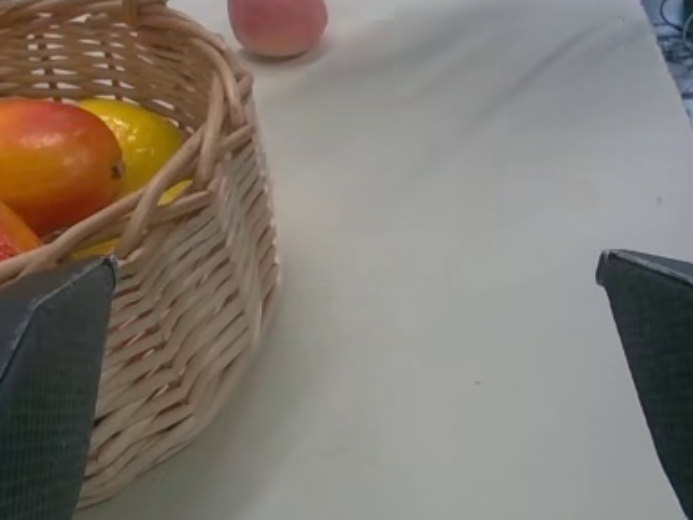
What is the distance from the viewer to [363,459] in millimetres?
231

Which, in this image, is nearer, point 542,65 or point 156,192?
point 156,192

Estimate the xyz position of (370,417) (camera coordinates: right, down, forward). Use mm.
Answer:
(8, 53, 243)

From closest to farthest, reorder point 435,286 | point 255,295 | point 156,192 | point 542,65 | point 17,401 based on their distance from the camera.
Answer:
1. point 17,401
2. point 156,192
3. point 255,295
4. point 435,286
5. point 542,65

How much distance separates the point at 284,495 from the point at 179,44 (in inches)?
6.81

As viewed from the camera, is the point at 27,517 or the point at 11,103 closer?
the point at 27,517

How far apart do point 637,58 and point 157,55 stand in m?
0.277

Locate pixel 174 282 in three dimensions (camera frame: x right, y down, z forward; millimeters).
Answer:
(-46, 6, 188)

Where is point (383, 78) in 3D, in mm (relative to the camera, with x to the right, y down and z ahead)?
(21, -108, 420)

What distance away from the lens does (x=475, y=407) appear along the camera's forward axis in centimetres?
24.5

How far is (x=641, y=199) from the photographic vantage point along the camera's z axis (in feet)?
1.069

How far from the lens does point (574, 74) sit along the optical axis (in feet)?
1.336

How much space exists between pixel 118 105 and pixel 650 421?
10.25 inches

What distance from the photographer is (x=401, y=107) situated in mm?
394

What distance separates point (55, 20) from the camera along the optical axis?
290 mm

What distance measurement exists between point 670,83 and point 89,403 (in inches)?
15.19

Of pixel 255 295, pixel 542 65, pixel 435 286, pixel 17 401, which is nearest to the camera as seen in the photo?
pixel 17 401

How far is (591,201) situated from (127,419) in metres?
0.223

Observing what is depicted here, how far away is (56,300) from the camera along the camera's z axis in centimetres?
7.7

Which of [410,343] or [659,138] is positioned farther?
[659,138]

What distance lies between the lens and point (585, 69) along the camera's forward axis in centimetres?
41.1

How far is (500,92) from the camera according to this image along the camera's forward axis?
0.398 metres

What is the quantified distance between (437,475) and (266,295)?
0.078 meters
